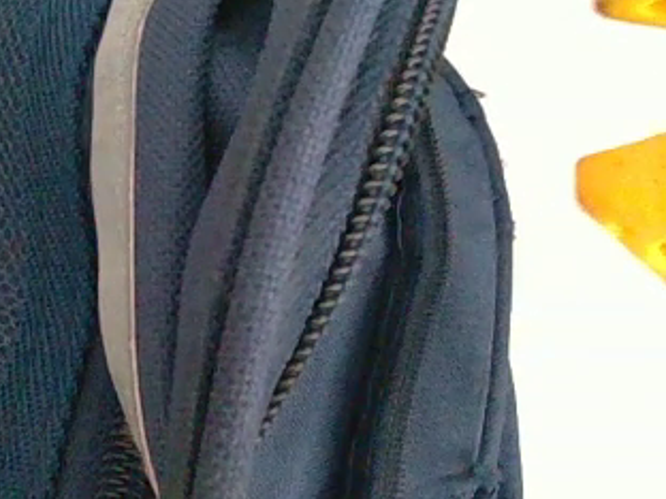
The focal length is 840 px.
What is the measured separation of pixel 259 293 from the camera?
72 millimetres

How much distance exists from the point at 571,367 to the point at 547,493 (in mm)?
57

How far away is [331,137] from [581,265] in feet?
1.15

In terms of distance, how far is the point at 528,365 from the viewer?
0.38 metres

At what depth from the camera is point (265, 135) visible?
74 mm

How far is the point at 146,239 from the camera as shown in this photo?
9.9cm

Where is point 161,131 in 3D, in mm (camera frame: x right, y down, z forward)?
(-21, -15, 103)

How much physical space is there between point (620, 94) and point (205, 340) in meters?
0.42

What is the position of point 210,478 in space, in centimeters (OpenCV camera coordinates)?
(-1.0, 2.0, 7.1)

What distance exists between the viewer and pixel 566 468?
0.37 m

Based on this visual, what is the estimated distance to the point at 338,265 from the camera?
8.3 cm

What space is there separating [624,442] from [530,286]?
8.1 cm

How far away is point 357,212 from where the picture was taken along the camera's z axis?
84 millimetres

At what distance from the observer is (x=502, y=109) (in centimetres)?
40.9

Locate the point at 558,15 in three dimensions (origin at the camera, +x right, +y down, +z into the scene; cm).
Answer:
(11.1, -11.7, 44.7)

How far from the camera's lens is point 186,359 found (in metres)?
0.07
